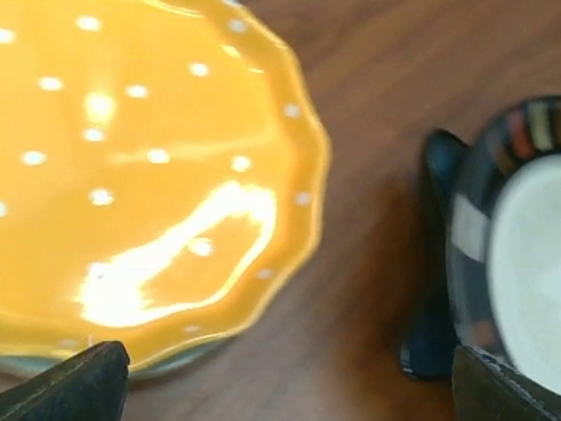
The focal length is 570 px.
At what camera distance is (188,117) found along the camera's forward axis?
0.28 metres

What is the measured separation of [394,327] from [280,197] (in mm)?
100

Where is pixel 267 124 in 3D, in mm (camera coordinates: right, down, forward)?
(-6, -42, 287)

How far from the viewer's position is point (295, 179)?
0.28 metres

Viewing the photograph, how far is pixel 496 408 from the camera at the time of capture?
10.7 cm

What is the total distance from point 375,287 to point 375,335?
0.089ft

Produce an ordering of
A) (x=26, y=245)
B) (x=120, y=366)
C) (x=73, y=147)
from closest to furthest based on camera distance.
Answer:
(x=120, y=366) < (x=26, y=245) < (x=73, y=147)

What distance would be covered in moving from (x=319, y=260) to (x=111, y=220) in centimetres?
11.2

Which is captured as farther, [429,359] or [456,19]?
[456,19]

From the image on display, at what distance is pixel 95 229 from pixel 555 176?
23.8 cm

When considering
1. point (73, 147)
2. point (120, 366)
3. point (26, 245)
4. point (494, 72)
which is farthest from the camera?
point (494, 72)

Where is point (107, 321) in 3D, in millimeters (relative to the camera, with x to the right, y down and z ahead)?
(-69, 45, 230)

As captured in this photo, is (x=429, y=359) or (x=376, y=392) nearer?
(x=429, y=359)

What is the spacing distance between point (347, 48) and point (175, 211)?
172 millimetres

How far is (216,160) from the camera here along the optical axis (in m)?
0.27

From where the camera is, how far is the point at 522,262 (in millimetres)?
279

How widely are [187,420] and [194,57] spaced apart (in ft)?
0.56

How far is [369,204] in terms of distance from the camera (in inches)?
12.97

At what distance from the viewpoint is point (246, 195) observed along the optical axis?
0.892 ft

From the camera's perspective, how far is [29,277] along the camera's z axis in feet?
0.74

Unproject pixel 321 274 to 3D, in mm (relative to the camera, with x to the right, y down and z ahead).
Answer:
(22, 35, 303)

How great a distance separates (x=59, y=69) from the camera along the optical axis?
0.26m
